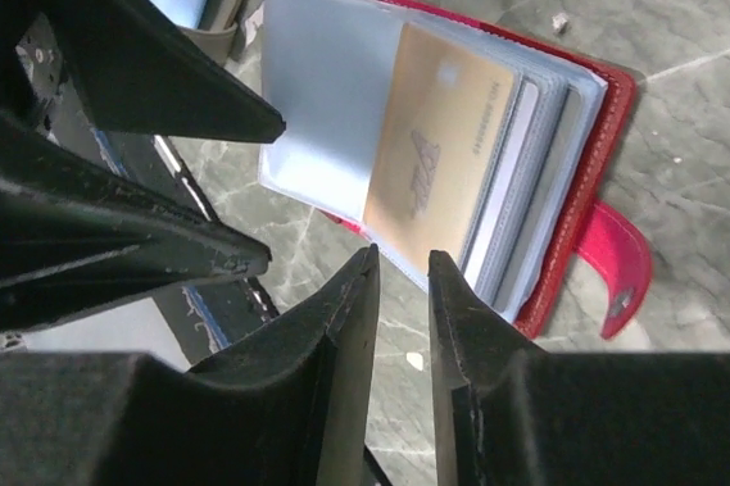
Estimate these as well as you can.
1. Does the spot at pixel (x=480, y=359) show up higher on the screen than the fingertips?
No.
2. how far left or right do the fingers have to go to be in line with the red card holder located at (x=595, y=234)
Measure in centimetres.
6.3 centimetres to the right.
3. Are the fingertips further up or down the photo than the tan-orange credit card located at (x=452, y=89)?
The fingertips are further down in the photo.
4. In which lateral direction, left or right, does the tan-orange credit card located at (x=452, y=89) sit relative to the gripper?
The answer is right.
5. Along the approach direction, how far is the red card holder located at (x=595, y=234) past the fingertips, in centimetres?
Around 2.6 centimetres forward.
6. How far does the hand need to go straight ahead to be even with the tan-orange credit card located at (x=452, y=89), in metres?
Approx. 0.065 metres.
